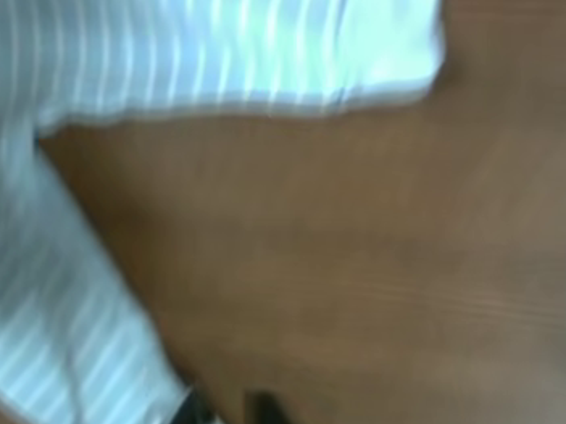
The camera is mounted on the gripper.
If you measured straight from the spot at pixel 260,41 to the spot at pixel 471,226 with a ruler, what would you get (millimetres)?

Close to 104 millimetres.

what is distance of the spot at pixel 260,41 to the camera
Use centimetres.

It's about 19.7 centimetres away.

